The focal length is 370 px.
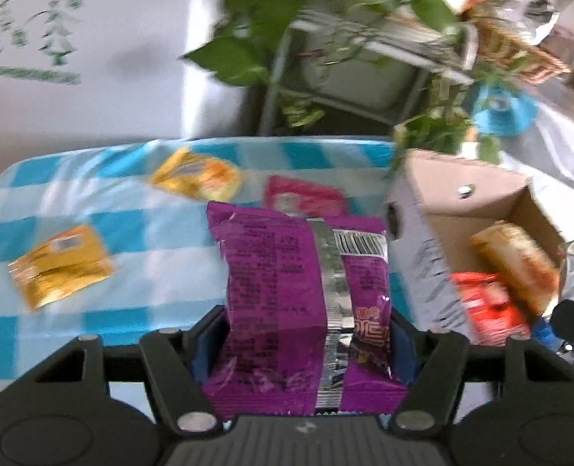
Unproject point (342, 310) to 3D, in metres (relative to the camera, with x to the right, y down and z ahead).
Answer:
(0.017, 0.024, 0.112)

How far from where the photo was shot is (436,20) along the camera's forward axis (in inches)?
11.06

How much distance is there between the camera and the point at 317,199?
1.236 ft

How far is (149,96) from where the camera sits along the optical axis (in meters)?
0.387

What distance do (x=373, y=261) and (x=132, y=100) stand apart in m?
0.376

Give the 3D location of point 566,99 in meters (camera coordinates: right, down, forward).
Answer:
(0.499, -0.239, 0.489)

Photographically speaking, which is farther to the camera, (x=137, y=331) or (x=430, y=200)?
(x=430, y=200)

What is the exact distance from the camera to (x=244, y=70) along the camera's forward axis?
29.5 centimetres

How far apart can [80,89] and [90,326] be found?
311 millimetres

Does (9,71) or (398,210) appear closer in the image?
(398,210)

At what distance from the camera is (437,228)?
375mm

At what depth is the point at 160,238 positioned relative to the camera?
12.47 inches

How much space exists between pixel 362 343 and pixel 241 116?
0.628 metres

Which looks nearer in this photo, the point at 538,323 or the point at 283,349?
the point at 283,349

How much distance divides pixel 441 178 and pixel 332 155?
15.8 cm

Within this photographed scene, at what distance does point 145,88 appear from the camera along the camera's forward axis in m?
0.380

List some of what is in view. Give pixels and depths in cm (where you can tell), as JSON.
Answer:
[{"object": "orange packet", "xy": [514, 260], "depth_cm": 30.9}, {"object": "purple snack bag", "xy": [300, 284]}, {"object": "blue-and-white checked tablecloth", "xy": [146, 235], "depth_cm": 31.6}, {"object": "red packet", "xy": [489, 304], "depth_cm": 27.9}, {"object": "box", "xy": [464, 190], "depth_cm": 37.5}, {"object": "white appliance", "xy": [62, 16], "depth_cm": 31.5}]

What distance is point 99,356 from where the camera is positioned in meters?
0.080
